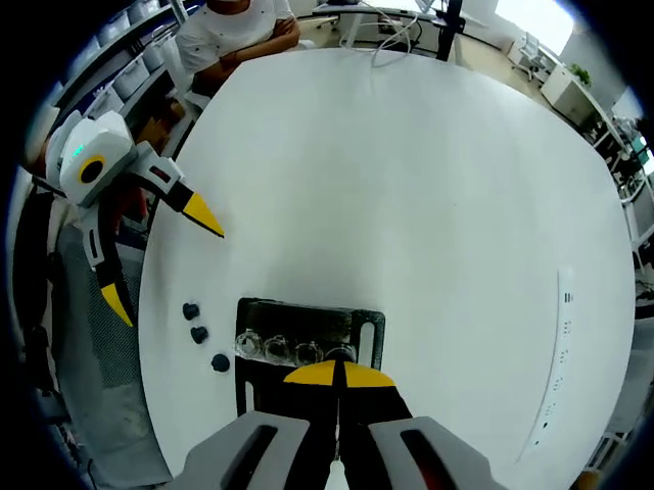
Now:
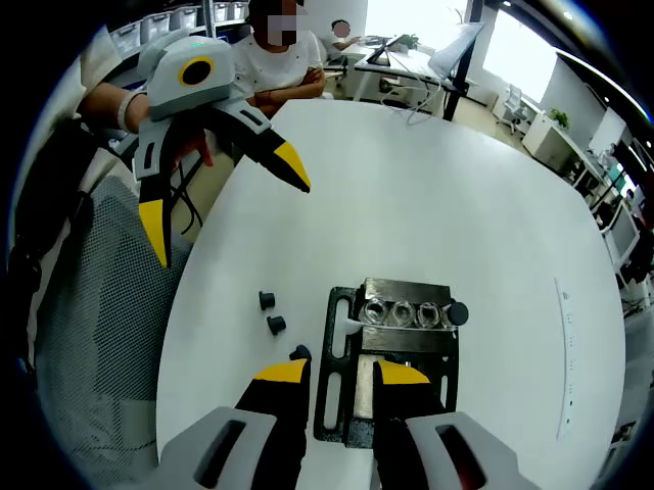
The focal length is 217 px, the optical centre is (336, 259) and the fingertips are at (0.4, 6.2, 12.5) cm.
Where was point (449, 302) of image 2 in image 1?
[340, 345]
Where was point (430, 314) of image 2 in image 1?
[311, 356]
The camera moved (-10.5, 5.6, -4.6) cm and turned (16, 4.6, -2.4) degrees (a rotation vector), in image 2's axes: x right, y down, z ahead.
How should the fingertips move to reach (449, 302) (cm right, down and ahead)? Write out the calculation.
In image 1: (340, 345)
Lens distortion: too large to triangulate
Estimated depth ≈ 16.4 cm
Right of the camera ≈ 9.5 cm
Down from the camera ≈ 3.7 cm
From the fingertips = (right, down, depth) - fingertips = (9.5, 3.7, 16.4) - (0.4, 6.2, 12.5) = (9.1, -2.5, 3.9) cm
Is that point where the fingertips would close? no
